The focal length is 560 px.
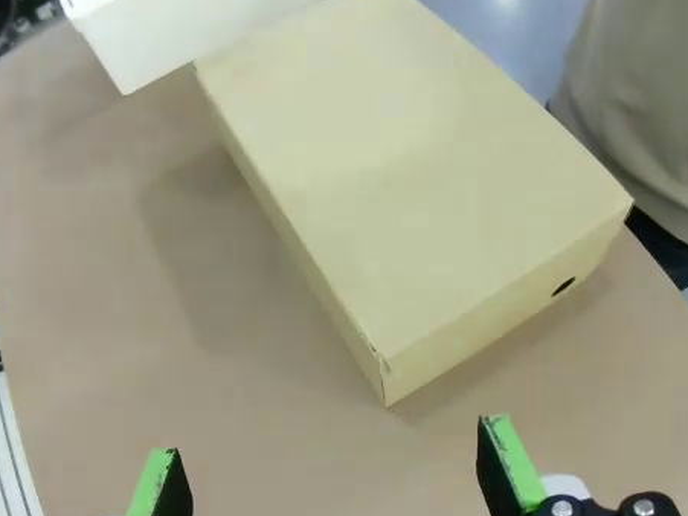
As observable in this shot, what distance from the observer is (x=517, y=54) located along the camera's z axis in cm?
172.4

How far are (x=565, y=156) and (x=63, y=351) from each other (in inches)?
18.73

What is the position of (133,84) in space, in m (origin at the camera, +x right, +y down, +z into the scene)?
(-0.248, -0.206, 0.607)

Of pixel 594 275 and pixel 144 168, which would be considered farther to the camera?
pixel 144 168

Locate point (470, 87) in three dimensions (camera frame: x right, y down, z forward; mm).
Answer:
(94, -125, 391)

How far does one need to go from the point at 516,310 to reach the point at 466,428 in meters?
0.095

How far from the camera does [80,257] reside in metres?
0.547

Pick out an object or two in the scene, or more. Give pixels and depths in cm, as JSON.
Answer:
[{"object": "box", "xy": [408, 179], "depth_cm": 36.4}]

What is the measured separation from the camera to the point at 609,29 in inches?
18.53

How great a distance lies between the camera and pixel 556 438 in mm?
369

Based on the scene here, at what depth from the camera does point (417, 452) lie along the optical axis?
0.389 metres

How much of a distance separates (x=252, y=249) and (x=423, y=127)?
202 mm

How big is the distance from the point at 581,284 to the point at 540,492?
1.162 ft

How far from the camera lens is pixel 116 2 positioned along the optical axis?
51.2 cm

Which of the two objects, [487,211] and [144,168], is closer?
[487,211]

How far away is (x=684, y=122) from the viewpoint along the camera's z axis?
437 mm

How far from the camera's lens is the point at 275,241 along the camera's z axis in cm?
49.9
